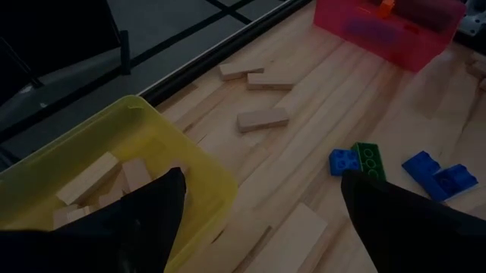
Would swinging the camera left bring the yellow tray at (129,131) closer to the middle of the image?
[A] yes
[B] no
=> A
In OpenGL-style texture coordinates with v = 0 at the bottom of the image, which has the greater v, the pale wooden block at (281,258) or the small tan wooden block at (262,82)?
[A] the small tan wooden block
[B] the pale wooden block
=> A
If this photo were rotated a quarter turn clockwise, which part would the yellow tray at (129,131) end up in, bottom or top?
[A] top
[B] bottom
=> A
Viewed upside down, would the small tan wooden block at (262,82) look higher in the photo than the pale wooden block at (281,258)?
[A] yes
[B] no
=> B
